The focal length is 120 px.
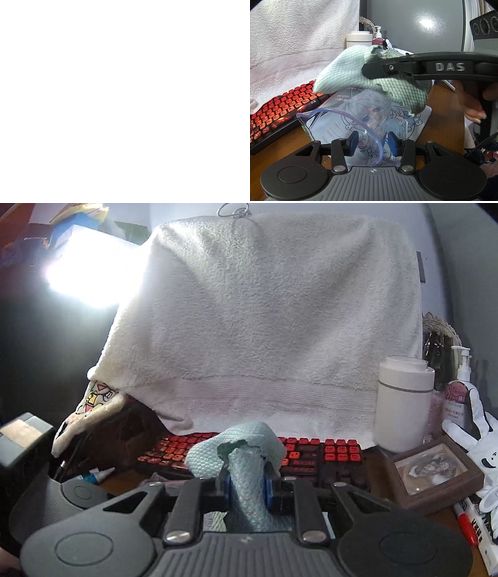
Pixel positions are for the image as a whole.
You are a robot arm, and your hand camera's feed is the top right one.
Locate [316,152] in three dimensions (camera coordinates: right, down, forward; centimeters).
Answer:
(-4.1, 3.2, 7.0)

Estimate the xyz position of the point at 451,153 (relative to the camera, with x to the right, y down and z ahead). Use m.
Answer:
(0.056, 0.034, 0.065)

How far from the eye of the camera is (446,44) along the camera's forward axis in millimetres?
336

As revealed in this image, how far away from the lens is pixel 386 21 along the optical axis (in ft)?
1.399

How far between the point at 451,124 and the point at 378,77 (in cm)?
18.2

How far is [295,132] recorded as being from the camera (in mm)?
165

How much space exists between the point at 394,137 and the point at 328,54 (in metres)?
0.341

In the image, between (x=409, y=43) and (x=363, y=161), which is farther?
(x=409, y=43)

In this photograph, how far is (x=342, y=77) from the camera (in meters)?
0.123

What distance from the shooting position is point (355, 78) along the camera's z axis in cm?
12.5

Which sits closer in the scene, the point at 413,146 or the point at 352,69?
the point at 413,146

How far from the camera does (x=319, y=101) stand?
209 millimetres

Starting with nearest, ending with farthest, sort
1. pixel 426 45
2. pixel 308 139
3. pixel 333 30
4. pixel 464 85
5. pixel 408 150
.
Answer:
pixel 408 150 → pixel 464 85 → pixel 308 139 → pixel 333 30 → pixel 426 45

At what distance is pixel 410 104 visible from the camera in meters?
0.121

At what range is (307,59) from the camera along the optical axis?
276 mm

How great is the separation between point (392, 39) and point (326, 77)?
0.455 m
